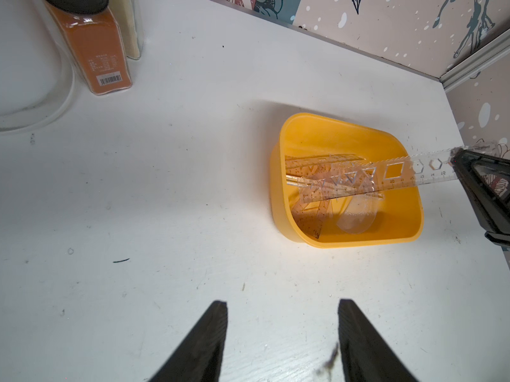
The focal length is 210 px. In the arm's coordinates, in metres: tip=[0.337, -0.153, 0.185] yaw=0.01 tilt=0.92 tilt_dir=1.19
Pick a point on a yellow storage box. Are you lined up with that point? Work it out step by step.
Yellow storage box: at (339, 124)
Spot straight below the gripper: (215, 286)
Offset right in the image ≈ 0.142 m
Offset up in the image ≈ 0.203 m
Image right, in the arm's axes = (cos(yaw), sin(yaw)) = (cos(0.01), sin(0.01)) = (1.000, 0.010)
Image up, in the arm's axes = (-sin(yaw), cos(yaw)) = (-0.010, 1.000)
Move = offset right × image right + offset up × image up = 0.142 × (1.000, 0.010) + 0.203 × (-0.010, 1.000) = (0.140, 0.204) m
Goal = tip + move = (0.337, -0.153) + (0.140, 0.204) = (0.477, 0.051) m
Distance to move = √(0.140² + 0.204²) = 0.247 m
Lined up (within 0.02 m)? 0.247 ≥ 0.02, so no
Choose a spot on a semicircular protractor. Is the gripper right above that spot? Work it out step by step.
Semicircular protractor: at (356, 217)
Spot straight below the gripper: (215, 286)
Offset right in the image ≈ 0.214 m
Offset up in the image ≈ 0.093 m
Image right, in the arm's axes = (cos(yaw), sin(yaw)) = (cos(0.01), sin(0.01)) = (1.000, 0.010)
Image up, in the arm's axes = (-sin(yaw), cos(yaw)) = (-0.010, 1.000)
Move = offset right × image right + offset up × image up = 0.214 × (1.000, 0.010) + 0.093 × (-0.010, 1.000) = (0.213, 0.095) m
Goal = tip + move = (0.337, -0.153) + (0.213, 0.095) = (0.550, -0.058) m
Distance to move = √(0.213² + 0.095²) = 0.233 m
Lined up (within 0.02 m)? 0.233 ≥ 0.02, so no
